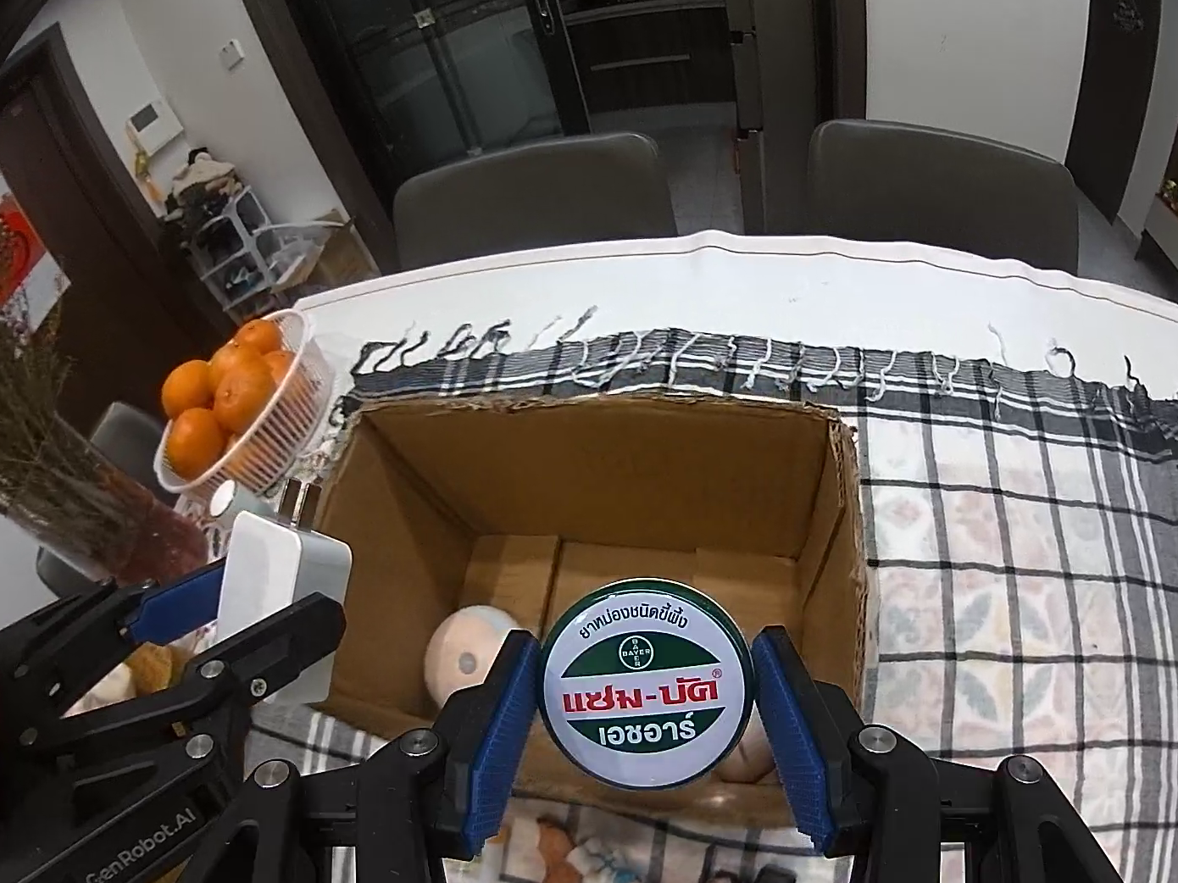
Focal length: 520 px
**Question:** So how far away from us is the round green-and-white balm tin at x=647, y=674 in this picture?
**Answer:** 106 mm

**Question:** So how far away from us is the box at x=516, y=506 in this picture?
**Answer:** 305 mm

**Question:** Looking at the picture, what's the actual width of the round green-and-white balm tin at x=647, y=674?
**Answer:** 46 mm

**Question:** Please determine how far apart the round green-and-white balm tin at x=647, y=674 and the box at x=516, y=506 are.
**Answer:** 216 mm

